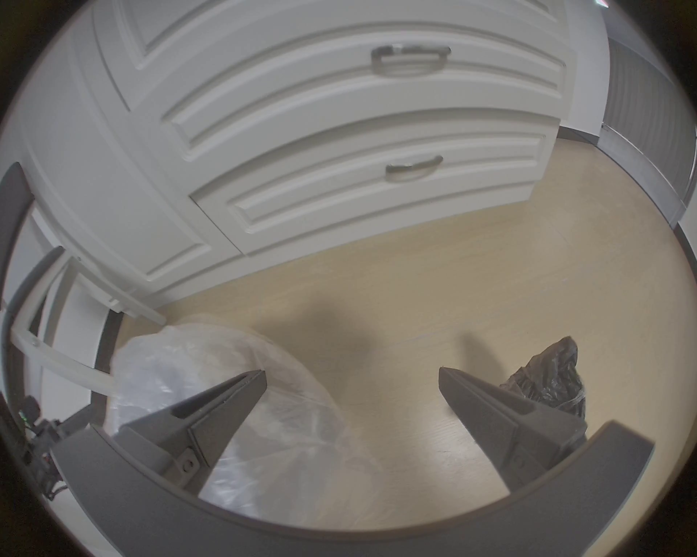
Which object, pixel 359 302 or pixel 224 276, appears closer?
pixel 359 302

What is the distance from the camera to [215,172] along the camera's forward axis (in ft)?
0.765

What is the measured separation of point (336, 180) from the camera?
30.6 cm

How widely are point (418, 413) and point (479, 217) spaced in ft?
1.513

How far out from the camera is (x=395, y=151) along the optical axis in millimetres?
274

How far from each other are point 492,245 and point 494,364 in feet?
0.856

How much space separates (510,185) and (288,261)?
60.5 centimetres

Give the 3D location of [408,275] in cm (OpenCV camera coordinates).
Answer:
(12.1, -0.7, 37.2)

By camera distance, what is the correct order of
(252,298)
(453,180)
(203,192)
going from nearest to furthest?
(203,192) < (453,180) < (252,298)

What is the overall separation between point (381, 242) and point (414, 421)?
0.363 meters

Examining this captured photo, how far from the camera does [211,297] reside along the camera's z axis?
0.474 meters

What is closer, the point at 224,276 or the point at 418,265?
the point at 418,265

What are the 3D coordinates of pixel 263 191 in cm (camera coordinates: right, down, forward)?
(-15.0, -15.6, 29.8)

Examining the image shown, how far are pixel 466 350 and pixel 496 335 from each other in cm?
6.4

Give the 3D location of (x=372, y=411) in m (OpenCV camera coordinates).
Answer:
(0.038, 0.208, 0.258)

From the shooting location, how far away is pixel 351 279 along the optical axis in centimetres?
39.8

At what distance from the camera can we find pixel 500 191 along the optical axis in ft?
1.202

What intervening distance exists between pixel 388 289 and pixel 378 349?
0.118 meters

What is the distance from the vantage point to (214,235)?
343 millimetres

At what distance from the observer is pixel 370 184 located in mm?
323

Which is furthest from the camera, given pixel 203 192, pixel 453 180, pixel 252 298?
pixel 252 298

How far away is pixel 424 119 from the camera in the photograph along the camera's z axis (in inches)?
8.91

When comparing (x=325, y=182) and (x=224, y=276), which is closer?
(x=325, y=182)
